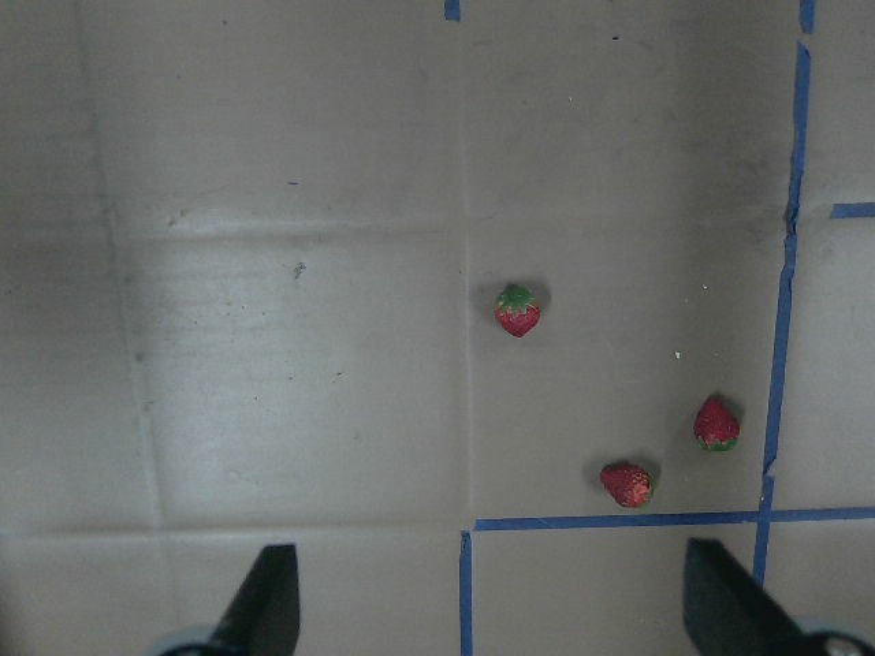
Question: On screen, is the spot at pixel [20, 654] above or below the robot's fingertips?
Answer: below

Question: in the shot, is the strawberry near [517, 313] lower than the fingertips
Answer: no

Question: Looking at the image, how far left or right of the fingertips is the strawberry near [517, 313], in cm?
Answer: right 4.1 centimeters

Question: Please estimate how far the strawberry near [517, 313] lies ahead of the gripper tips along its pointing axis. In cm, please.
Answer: 28.7 centimeters

